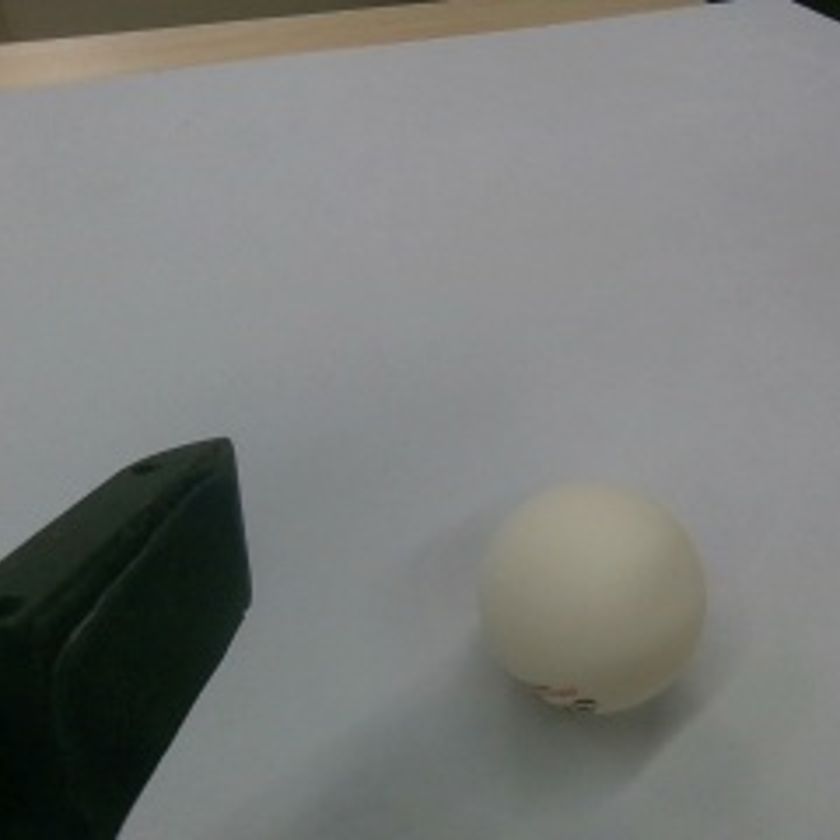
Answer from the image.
[request] need width of the ball
Tell me briefly.
[reply] Around 37 millimeters, I'd say.
[request] please estimate depth for the ball
Tell me briefly.
[reply] 119 millimeters from the camera.
